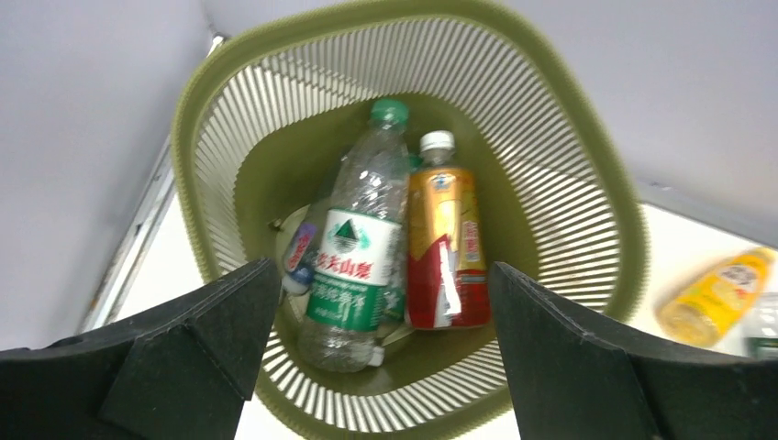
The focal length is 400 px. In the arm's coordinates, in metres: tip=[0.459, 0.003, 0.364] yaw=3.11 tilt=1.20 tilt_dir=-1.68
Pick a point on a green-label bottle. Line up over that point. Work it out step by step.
Green-label bottle: pixel (354, 266)
Going straight down, the gripper lands at: (344, 311)
Error right in the picture ≈ 0.007 m
Error up in the picture ≈ 0.037 m
Picture right, in the arm's axes = (cos(yaw), sin(yaw)) = (cos(3.11), sin(3.11)) = (-1.000, 0.032)
Picture up, in the arm's axes = (-sin(yaw), cos(yaw)) = (-0.032, -1.000)
Move = error right × picture right + error up × picture up = 0.007 × (-1.000, 0.032) + 0.037 × (-0.032, -1.000) = (-0.008, -0.037) m
Goal = tip + move = (0.459, 0.003) + (-0.008, -0.037) = (0.451, -0.034) m
Length of the move = √((-0.008)² + (-0.037)²) = 0.038 m
Lined up before moving (within 0.02 m)? 0.038 ≥ 0.02, so no
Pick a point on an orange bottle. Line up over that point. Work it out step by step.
Orange bottle: pixel (445, 256)
Going straight down, the gripper lands at: (344, 311)
Error right in the picture ≈ 0.080 m
Error up in the picture ≈ 0.045 m
Picture right, in the arm's axes = (cos(yaw), sin(yaw)) = (cos(3.11), sin(3.11)) = (-1.000, 0.032)
Picture up, in the arm's axes = (-sin(yaw), cos(yaw)) = (-0.032, -1.000)
Move = error right × picture right + error up × picture up = 0.080 × (-1.000, 0.032) + 0.045 × (-0.032, -1.000) = (-0.081, -0.042) m
Goal = tip + move = (0.459, 0.003) + (-0.081, -0.042) = (0.378, -0.039) m
Length of the move = √((-0.081)² + (-0.042)²) = 0.091 m
Lined up before moving (within 0.02 m)? 0.091 ≥ 0.02, so no
